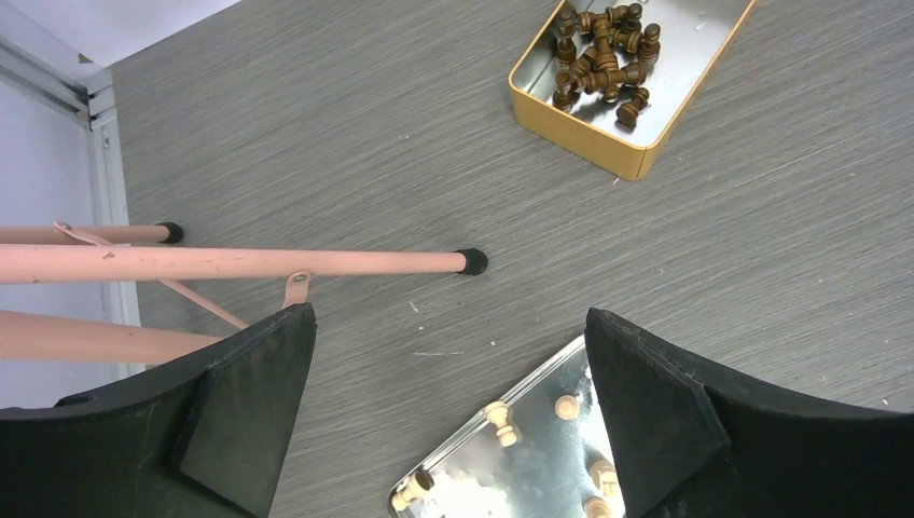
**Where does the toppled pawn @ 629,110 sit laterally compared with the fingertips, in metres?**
It's 0.131 metres right.

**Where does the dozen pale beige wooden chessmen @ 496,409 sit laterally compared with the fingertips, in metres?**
It's 0.030 metres right.

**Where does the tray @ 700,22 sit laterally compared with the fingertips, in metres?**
It's 0.195 metres right.

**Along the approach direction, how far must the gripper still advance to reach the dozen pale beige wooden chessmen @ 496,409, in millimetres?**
Close to 42 millimetres.

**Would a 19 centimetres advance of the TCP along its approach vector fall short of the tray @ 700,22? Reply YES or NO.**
YES

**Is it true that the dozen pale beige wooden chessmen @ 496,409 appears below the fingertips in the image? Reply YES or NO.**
YES.

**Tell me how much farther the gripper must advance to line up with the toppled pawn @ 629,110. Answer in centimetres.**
22.1 centimetres forward.

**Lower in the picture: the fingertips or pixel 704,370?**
Pixel 704,370 is lower in the picture.

